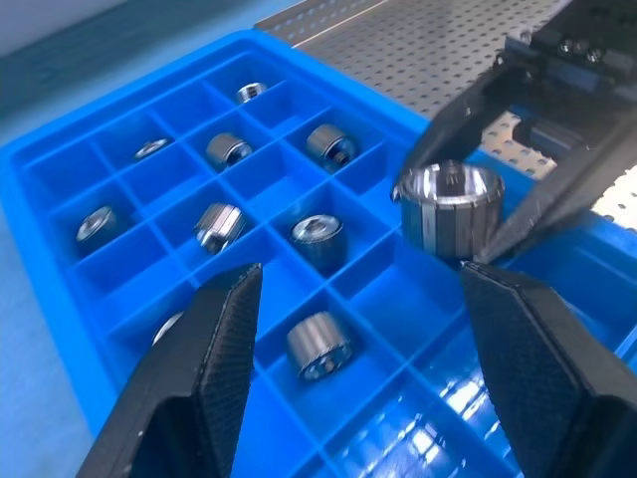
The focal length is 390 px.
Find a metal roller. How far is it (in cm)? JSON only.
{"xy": [450, 199], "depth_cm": 13.3}
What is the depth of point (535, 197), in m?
0.132
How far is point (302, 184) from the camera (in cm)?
28.0
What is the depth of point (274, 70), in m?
0.318
